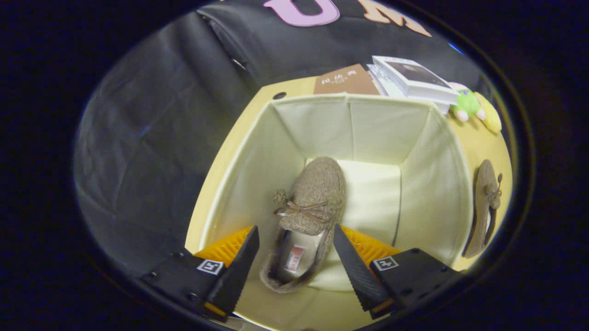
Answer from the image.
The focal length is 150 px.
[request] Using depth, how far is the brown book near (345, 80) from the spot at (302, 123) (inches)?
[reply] 10.8 inches
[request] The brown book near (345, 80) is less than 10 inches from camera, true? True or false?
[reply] False
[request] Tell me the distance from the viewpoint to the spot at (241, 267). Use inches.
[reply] 3.2 inches
